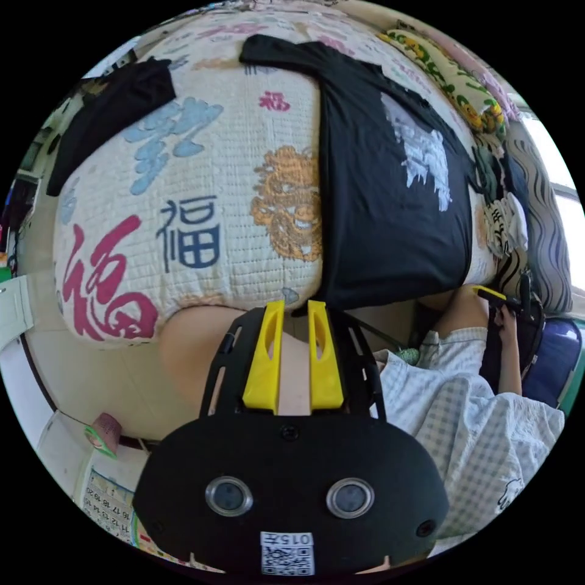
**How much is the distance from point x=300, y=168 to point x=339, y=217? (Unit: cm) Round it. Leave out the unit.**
9

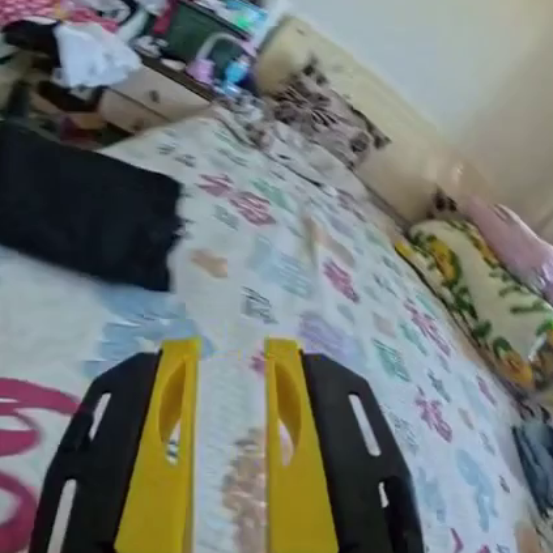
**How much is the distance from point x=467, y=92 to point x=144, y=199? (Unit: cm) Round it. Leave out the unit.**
242

